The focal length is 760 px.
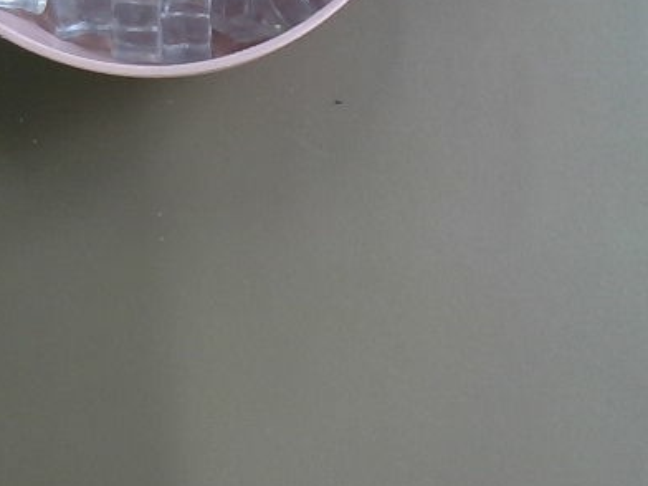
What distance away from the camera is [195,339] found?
355mm

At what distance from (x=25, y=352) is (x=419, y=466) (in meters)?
0.191

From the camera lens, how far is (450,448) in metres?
0.364

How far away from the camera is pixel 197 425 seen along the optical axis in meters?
0.355

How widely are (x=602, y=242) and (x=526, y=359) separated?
66mm

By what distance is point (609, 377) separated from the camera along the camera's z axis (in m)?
0.370

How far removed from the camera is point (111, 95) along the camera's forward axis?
35.0 cm

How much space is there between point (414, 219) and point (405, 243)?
0.012 metres

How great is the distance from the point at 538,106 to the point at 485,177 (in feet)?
0.138

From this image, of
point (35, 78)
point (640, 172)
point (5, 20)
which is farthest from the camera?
point (640, 172)

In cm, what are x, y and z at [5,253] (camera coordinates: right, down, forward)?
(-14.7, 0.5, 34.7)

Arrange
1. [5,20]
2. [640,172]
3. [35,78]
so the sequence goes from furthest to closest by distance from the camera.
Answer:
[640,172], [35,78], [5,20]

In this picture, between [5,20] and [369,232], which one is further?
[369,232]

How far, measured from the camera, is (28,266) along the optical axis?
348 mm

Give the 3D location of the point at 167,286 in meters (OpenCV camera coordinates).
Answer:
(-0.073, 0.020, 0.353)

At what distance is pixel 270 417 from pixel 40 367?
0.109m

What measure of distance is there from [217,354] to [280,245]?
5.9 centimetres

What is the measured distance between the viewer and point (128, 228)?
35.1 cm

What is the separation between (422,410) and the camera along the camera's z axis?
14.30 inches

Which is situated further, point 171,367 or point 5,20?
point 171,367

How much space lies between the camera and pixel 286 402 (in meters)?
0.358

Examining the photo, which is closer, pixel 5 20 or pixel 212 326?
pixel 5 20

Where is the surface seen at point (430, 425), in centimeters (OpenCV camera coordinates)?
(5.0, 8.6, 36.4)
